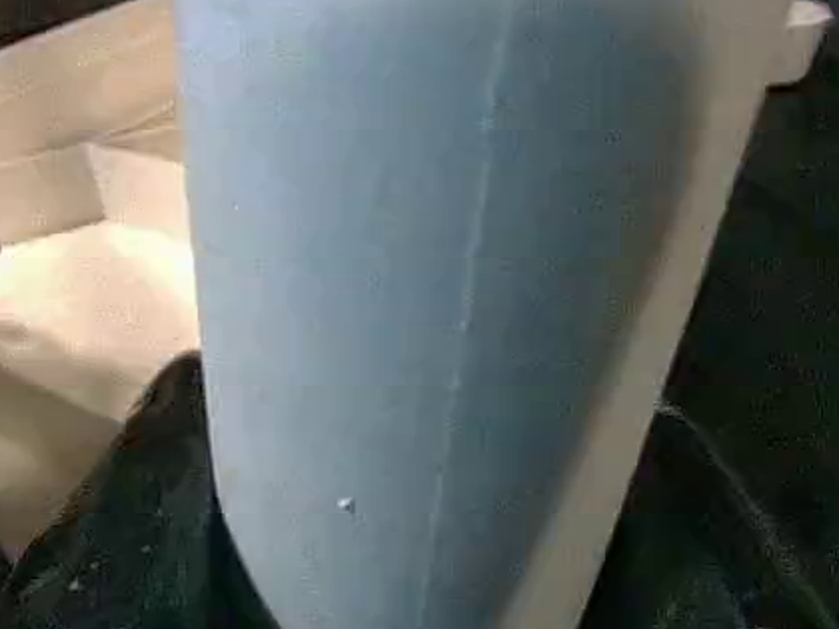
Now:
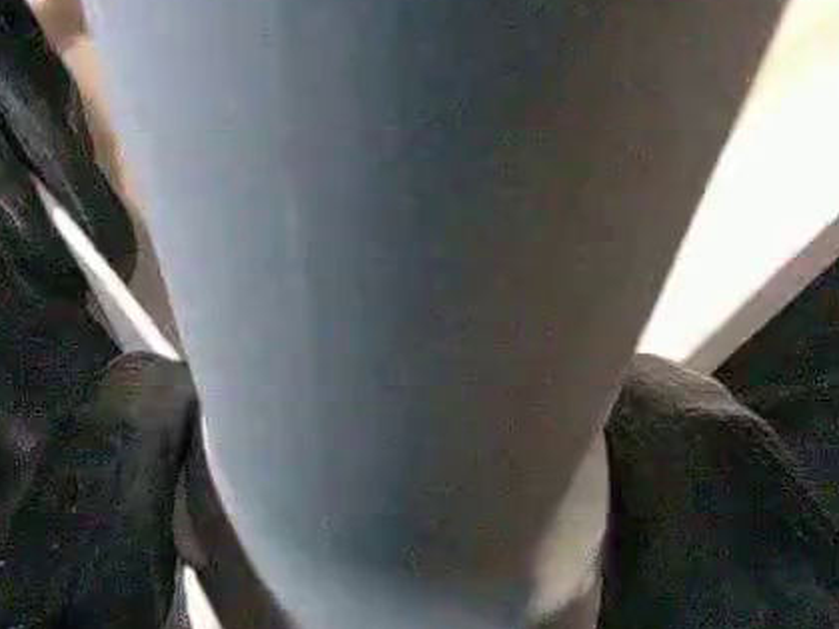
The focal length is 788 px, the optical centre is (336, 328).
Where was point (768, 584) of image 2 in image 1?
on the gripper
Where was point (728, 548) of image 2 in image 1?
on the gripper
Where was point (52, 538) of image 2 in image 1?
on the gripper
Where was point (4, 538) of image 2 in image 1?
on the gripper
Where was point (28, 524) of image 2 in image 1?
on the gripper
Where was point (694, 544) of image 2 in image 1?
on the gripper
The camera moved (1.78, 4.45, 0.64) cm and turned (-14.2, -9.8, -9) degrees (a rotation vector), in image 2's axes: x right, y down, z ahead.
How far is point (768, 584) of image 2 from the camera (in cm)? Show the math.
Same point in image 1: it moves with the camera, so can't triangulate
Estimated depth ≈ 6.6 cm
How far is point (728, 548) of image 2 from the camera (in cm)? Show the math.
Same point in image 1: it moves with the camera, so can't triangulate
Estimated depth ≈ 7.2 cm
